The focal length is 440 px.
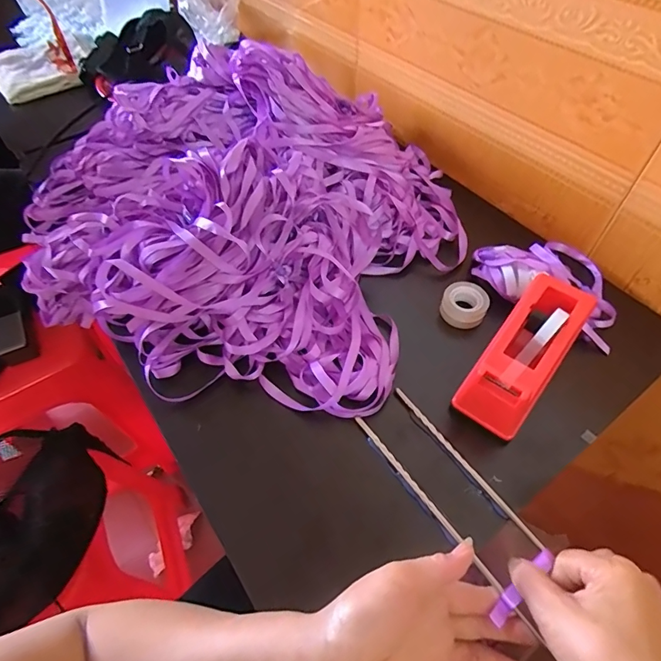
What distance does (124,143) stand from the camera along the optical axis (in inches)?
21.97

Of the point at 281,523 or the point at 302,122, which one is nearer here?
the point at 281,523

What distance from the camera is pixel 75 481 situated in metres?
0.640

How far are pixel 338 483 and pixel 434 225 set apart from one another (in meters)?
0.329

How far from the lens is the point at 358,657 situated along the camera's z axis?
0.256 metres

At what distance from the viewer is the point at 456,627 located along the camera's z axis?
31.0 cm

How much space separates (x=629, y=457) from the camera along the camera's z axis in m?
0.652

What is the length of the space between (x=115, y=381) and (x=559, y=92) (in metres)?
0.900

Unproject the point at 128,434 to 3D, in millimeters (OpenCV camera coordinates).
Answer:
(-466, 240, 1004)

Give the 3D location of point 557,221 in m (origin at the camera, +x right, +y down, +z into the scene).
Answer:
(0.290, -0.140, 0.558)

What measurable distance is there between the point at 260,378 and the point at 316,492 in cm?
11.9

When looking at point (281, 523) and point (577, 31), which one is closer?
point (281, 523)

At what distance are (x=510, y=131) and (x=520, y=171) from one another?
0.051 metres

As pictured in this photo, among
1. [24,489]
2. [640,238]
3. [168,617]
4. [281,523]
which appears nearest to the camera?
[168,617]

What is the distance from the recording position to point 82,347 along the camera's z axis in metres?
0.867

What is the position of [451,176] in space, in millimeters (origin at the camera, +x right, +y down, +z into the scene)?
(181, -231, 656)

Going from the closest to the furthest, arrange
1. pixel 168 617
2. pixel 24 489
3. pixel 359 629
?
1. pixel 359 629
2. pixel 168 617
3. pixel 24 489

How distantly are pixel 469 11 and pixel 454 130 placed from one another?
14.2cm

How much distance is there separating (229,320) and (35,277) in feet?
0.844

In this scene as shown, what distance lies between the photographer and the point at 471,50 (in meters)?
0.537

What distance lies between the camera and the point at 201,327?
1.527ft

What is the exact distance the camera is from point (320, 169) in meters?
0.524

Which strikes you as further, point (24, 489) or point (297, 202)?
point (24, 489)
